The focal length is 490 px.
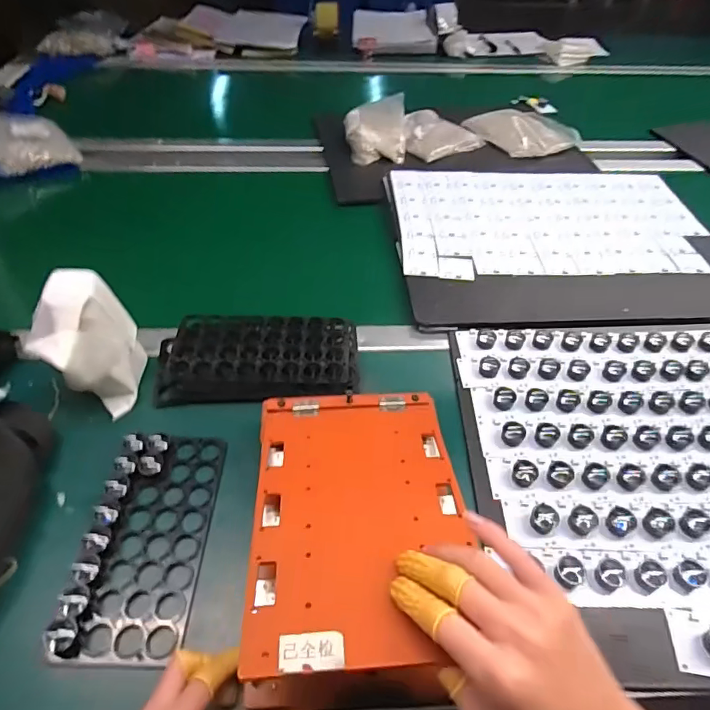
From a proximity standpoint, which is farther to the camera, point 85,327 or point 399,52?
point 399,52

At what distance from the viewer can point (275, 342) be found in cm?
55.7

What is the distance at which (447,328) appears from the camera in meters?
0.596

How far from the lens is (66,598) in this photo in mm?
370

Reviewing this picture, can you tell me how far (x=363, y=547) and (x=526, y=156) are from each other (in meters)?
0.808

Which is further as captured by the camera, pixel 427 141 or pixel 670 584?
pixel 427 141

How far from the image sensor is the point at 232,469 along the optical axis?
46.9 centimetres

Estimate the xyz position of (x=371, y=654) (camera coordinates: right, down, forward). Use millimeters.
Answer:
(10, 176, 287)

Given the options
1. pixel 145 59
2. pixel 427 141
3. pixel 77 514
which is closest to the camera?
pixel 77 514

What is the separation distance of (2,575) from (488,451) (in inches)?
17.27

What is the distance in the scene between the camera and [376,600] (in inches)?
12.36

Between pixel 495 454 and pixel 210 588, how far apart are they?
0.286 m

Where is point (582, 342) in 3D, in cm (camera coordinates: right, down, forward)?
(27.1, -1.5, 58.1)

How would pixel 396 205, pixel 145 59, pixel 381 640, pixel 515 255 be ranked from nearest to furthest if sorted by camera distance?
pixel 381 640
pixel 515 255
pixel 396 205
pixel 145 59

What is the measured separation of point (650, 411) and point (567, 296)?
0.181m

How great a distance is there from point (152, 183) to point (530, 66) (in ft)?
3.449

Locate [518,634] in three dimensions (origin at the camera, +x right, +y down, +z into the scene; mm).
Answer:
(87, 148, 258)

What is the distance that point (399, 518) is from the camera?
0.367 metres

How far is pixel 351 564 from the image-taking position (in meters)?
0.335

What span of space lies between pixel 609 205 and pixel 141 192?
0.807 m

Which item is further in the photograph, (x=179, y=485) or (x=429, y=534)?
(x=179, y=485)

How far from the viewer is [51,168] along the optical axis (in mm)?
848

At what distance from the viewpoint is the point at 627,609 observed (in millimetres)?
387
